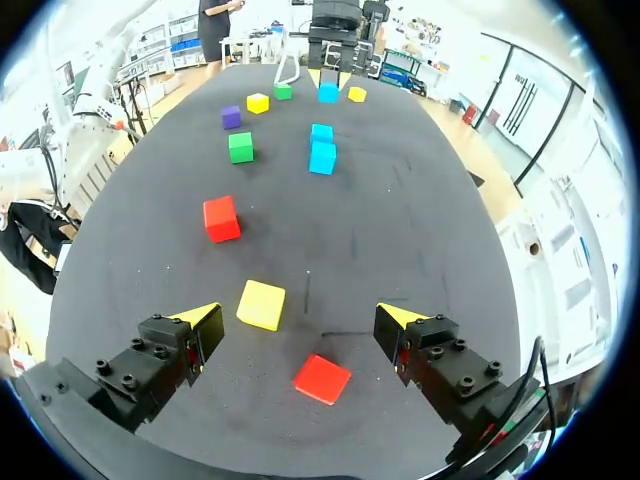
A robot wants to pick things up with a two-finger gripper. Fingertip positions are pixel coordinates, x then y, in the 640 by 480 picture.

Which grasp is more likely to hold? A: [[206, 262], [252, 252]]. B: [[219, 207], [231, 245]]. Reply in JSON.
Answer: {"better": "B", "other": "misses"}

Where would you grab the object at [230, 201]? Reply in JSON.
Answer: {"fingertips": [[200, 231], [248, 219]]}

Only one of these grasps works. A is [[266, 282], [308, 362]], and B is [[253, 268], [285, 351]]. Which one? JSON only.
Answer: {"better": "B", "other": "blocked"}

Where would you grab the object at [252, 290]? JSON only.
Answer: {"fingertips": [[233, 301], [295, 318]]}

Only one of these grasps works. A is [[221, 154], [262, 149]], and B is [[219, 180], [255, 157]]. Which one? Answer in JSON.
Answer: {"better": "A", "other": "slips"}

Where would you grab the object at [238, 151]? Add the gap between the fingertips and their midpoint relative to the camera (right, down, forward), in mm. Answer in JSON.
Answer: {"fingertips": [[223, 156], [260, 151]], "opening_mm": 51, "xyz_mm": [-88, -108, 263]}

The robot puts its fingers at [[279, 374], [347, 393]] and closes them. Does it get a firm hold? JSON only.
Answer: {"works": true}

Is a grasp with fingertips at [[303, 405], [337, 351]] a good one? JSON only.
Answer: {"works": true}

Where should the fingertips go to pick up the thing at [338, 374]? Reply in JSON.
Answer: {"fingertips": [[288, 361], [346, 390]]}

